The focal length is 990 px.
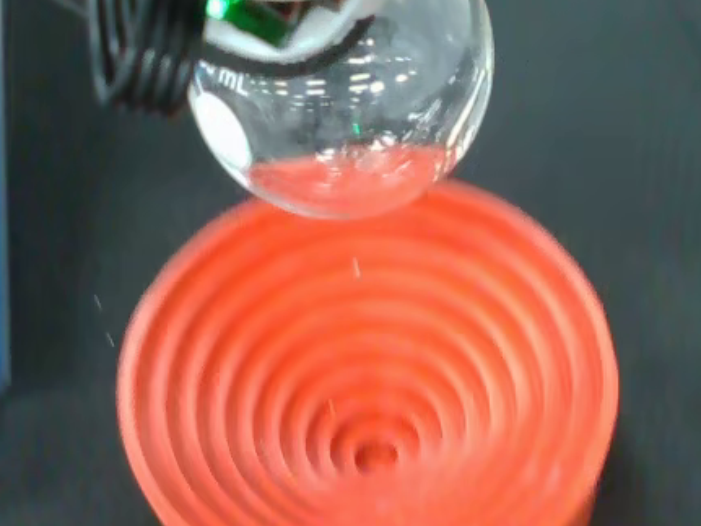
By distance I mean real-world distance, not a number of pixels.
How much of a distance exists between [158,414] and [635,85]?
18.0 centimetres

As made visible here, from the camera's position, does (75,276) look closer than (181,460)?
No

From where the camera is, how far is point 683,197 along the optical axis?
26.9cm

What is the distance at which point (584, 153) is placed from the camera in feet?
0.925

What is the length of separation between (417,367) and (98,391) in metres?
0.087

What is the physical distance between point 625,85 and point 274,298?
0.470 ft

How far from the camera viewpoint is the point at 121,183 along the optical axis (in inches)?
11.45

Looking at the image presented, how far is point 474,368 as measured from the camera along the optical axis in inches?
8.09

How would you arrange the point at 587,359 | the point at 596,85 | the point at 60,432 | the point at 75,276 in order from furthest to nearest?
the point at 596,85 → the point at 75,276 → the point at 60,432 → the point at 587,359

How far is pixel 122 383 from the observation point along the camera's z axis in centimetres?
19.0

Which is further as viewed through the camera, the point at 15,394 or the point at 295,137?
the point at 15,394

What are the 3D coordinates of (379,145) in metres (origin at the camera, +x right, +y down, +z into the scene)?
(0.005, -0.020, 0.167)

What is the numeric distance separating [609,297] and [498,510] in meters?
0.090

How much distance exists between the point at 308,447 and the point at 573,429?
55mm

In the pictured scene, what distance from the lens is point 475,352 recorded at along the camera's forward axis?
206mm

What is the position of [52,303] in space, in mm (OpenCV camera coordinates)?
(-80, 11, 266)

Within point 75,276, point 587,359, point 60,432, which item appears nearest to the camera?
point 587,359

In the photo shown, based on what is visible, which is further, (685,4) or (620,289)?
(685,4)

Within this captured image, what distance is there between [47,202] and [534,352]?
15.8cm

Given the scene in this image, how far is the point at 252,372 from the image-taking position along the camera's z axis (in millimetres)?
206

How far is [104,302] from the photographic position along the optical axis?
0.868 feet

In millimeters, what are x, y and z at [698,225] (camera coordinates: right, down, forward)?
(91, -10, 263)

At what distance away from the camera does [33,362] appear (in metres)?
0.255
